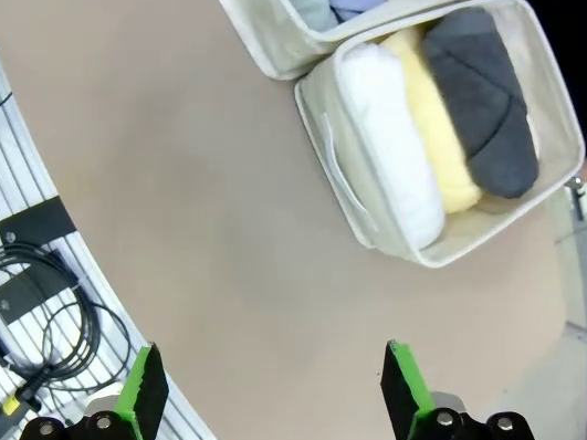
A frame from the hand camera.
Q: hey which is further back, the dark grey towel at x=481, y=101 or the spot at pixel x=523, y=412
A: The spot at pixel x=523, y=412.
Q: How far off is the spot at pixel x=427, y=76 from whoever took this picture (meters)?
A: Around 0.384 m.
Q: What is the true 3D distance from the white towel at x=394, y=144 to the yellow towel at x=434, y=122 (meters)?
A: Around 0.066 m.
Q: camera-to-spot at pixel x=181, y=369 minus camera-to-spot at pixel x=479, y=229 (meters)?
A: Around 0.062 m.
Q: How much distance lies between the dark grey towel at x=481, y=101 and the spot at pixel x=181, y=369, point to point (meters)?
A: Around 0.448 m.
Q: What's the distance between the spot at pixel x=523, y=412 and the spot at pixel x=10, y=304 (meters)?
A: Around 2.466 m.
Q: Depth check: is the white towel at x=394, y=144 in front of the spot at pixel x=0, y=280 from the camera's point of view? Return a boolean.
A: True
